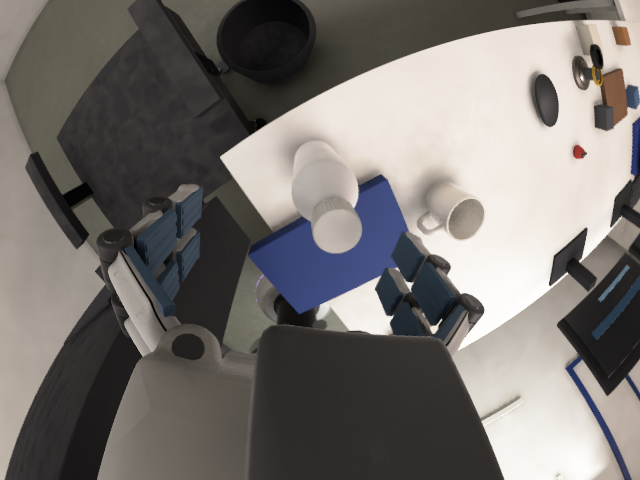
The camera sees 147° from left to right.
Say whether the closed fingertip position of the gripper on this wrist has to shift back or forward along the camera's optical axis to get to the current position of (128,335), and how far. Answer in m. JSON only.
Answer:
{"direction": "back", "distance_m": 0.068}

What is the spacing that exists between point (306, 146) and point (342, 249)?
0.218 metres

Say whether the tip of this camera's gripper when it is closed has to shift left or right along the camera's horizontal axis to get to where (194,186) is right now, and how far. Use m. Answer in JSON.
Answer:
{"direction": "left", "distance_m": 0.054}

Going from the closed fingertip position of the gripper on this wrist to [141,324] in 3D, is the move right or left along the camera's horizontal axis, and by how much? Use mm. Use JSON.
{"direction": "left", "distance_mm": 34}

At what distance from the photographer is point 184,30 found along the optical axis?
0.407m

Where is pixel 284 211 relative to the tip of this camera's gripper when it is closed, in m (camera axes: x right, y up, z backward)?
(-0.051, 0.053, -0.294)

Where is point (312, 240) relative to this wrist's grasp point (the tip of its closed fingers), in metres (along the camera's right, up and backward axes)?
(0.000, 0.001, -0.288)

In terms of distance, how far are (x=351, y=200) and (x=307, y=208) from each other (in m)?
0.040

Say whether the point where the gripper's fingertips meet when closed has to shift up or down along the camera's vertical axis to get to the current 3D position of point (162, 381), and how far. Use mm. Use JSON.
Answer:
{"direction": "down", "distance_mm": 25}

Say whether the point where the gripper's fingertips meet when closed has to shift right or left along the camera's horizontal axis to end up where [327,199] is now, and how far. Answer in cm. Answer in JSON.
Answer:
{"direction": "right", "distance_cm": 1.9}

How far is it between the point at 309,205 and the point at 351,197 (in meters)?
0.039

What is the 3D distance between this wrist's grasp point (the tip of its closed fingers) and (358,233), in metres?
0.051

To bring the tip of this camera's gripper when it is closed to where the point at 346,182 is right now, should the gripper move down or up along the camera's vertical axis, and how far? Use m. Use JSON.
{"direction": "up", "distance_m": 0.054}

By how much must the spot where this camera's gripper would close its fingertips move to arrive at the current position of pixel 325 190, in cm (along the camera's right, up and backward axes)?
(1.8, 4.4, -5.7)

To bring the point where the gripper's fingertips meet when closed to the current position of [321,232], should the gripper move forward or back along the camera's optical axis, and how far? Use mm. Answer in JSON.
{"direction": "forward", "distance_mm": 26}

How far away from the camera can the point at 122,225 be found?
619 millimetres

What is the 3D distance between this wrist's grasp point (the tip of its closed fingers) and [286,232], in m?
0.283

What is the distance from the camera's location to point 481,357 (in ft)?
6.004

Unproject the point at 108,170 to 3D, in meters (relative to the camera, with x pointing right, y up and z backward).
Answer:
(-0.624, 0.205, -0.529)

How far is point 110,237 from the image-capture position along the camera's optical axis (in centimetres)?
6.5
